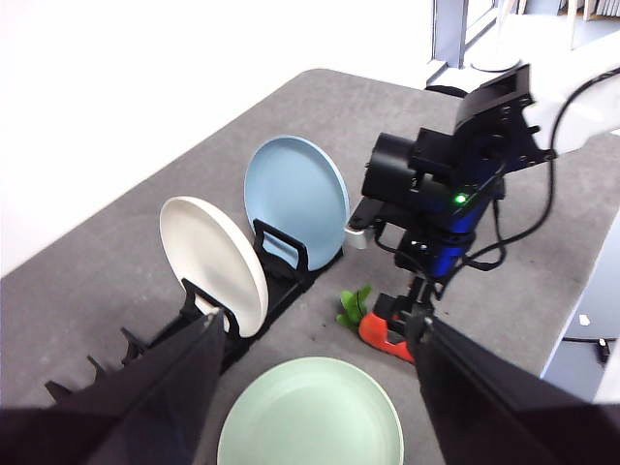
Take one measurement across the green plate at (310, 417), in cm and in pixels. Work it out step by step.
Real span: about 19.1 cm
Edges: (230, 410), (395, 410)
Apparent span = 395 - 230 = 165 px
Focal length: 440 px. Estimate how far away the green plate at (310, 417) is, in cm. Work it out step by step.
Distance from the camera = focal length * real span / apparent span = 440 * 19.1 / 165 = 50.9 cm
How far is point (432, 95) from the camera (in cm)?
101.0
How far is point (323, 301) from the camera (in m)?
0.639
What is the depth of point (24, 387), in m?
0.602
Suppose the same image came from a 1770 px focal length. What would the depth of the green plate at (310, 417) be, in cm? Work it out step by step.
Distance from the camera = focal length * real span / apparent span = 1770 * 19.1 / 165 = 204.9 cm
